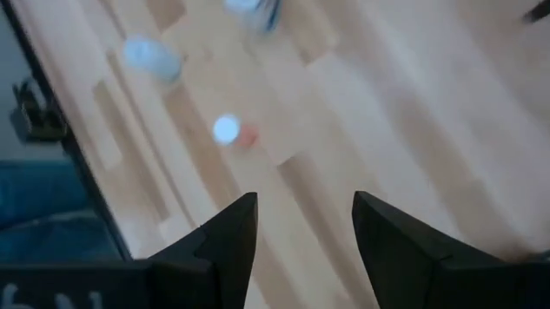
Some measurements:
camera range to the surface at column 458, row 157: 10.9 inches.
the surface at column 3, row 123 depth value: 14.5 inches.
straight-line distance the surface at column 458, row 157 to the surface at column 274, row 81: 8.3 inches.
